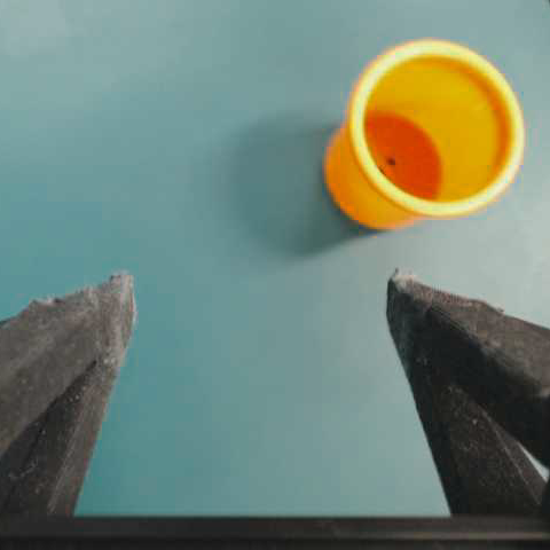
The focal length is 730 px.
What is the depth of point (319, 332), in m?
0.286
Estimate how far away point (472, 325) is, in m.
0.124
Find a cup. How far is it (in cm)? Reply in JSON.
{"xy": [427, 132], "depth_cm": 29.0}
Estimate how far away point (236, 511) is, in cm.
27.0
